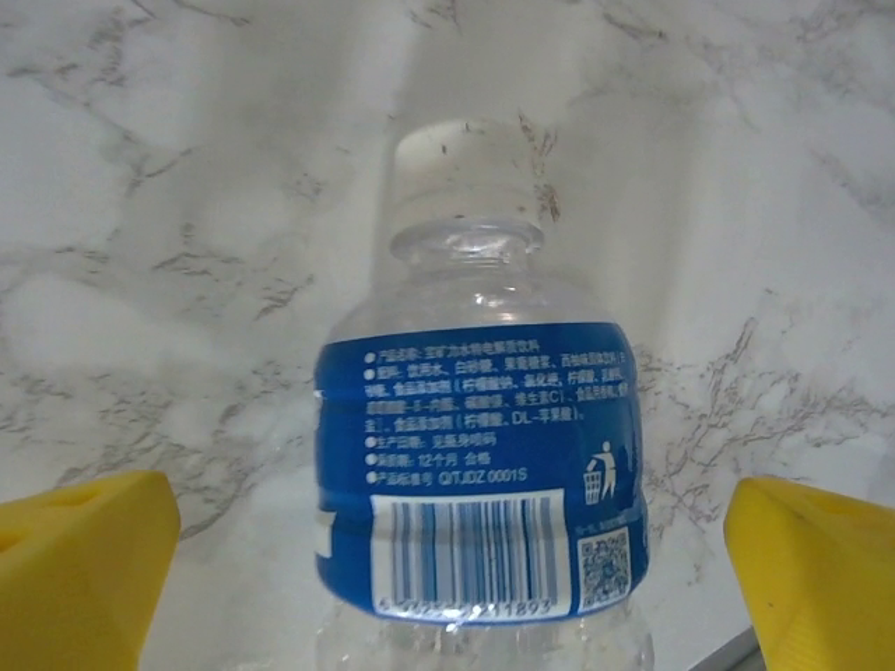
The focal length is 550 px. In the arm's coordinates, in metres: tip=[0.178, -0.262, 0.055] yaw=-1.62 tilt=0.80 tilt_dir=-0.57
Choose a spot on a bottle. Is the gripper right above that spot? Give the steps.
Bottle: pixel (483, 463)
Where the gripper would land: (451, 503)
Gap right in the picture ≈ -0.003 m
Gap up in the picture ≈ 0.009 m
Picture right, in the arm's axes = (cos(yaw), sin(yaw)) = (cos(-1.62), sin(-1.62)) = (-0.049, -0.999)
Picture up, in the arm's axes = (-sin(yaw), cos(yaw)) = (0.999, -0.049)
Move = gap right × picture right + gap up × picture up = -0.003 × (-0.049, -0.999) + 0.009 × (0.999, -0.049) = (0.009, 0.003) m
Target = tip + move = (0.178, -0.262) + (0.009, 0.003) = (0.187, -0.259) m
Length of the move = √(0.009² + 0.003²) = 0.009 m
Lined up (within 0.02 m)? 0.009 < 0.02, so yes
